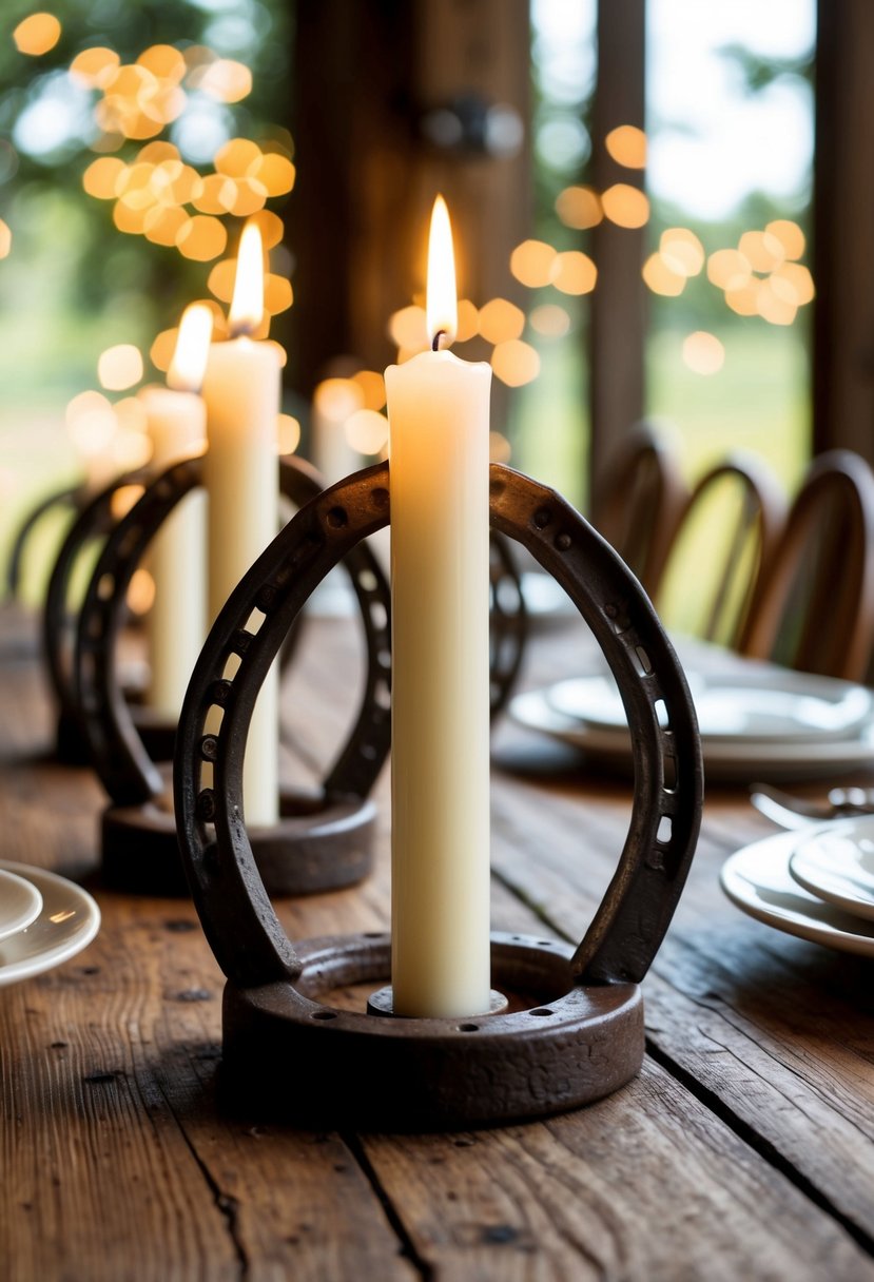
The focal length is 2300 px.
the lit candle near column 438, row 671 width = 22mm
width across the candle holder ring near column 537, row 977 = 126mm
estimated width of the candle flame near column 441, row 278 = 6mm
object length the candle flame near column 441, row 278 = 38mm
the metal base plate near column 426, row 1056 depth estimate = 548mm
